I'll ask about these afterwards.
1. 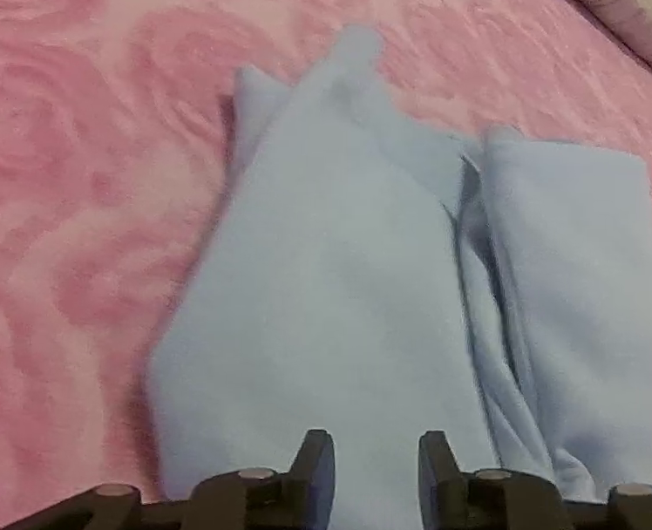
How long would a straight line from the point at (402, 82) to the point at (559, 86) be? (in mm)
288 mm
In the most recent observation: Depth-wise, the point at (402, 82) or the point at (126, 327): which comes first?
the point at (126, 327)
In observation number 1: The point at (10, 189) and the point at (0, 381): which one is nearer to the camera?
the point at (0, 381)
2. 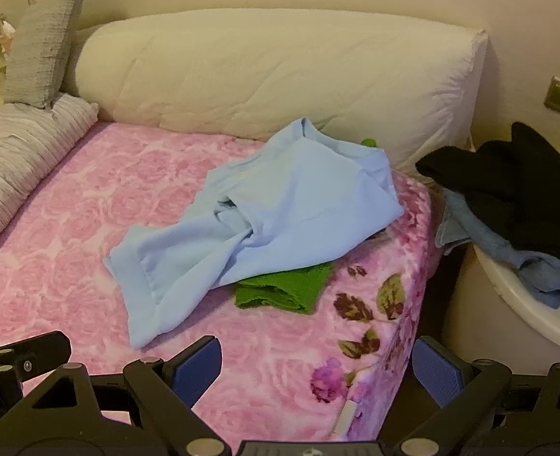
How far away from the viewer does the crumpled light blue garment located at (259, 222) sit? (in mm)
577 mm
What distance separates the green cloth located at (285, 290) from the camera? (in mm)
525 mm
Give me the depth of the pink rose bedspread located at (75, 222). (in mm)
743 mm
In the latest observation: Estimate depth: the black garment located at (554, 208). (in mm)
455 mm
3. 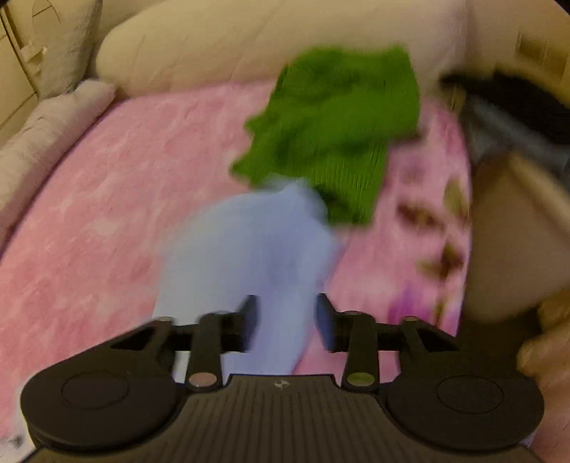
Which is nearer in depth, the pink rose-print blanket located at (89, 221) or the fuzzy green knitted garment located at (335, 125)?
the fuzzy green knitted garment
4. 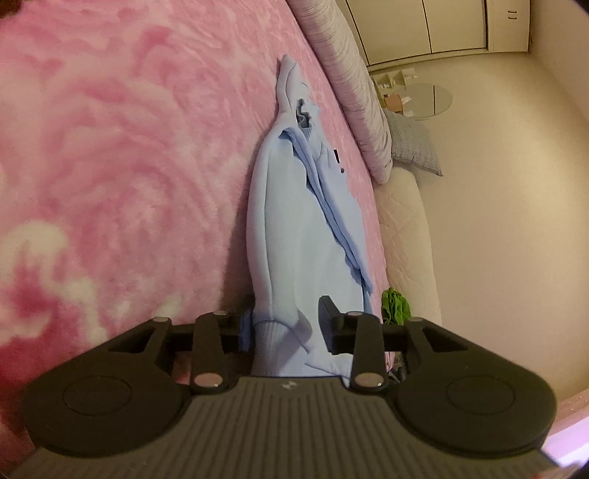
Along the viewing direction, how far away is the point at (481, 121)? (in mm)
1360 mm
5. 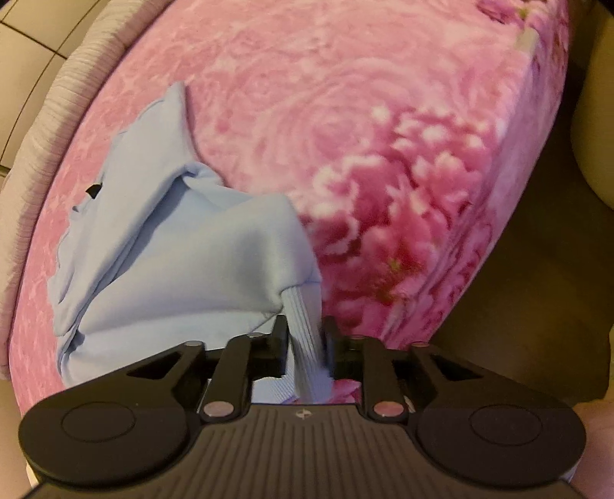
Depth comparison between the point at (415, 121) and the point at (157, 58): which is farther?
the point at (157, 58)
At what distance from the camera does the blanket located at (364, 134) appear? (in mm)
193 mm
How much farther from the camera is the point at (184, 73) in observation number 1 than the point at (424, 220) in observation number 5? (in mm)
111 mm
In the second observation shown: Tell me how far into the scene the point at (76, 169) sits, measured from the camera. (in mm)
871 mm
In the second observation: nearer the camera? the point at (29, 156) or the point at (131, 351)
the point at (131, 351)
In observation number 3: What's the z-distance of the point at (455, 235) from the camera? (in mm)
229 mm
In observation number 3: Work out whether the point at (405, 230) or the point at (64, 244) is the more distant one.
the point at (64, 244)
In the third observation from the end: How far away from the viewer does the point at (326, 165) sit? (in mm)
253 mm
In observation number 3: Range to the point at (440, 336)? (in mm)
72 mm
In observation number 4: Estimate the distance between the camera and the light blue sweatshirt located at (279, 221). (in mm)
185 mm
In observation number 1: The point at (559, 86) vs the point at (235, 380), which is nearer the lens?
the point at (235, 380)
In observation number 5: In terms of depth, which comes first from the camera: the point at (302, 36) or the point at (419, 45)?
the point at (419, 45)
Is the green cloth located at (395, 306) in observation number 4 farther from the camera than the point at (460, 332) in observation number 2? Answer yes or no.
yes
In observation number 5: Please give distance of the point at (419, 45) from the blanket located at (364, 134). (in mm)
111 mm
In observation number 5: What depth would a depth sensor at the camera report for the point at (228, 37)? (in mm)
310 mm
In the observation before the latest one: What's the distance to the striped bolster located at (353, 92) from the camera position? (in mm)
839 mm
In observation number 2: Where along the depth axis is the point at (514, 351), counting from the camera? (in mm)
521 mm
